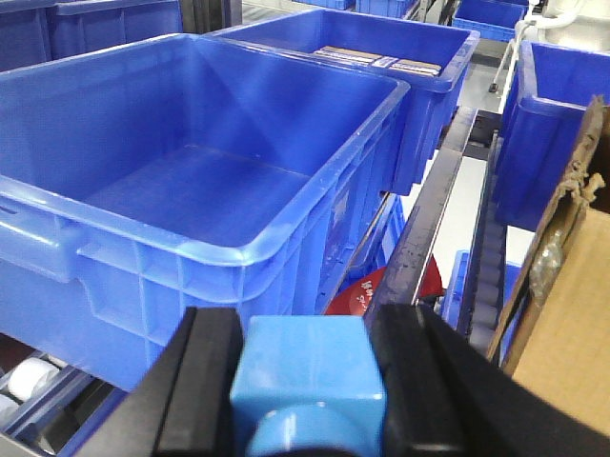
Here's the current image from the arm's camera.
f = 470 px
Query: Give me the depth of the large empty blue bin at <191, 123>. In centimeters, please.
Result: around 69.5 centimeters
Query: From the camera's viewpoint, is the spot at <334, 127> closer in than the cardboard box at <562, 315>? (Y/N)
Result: N
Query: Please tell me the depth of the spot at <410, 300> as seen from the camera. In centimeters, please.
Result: around 44.9 centimeters
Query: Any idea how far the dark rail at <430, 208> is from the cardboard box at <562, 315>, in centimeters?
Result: around 30.4 centimeters
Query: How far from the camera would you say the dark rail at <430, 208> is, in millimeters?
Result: around 594 millimeters
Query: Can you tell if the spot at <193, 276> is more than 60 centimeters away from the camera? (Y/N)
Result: N
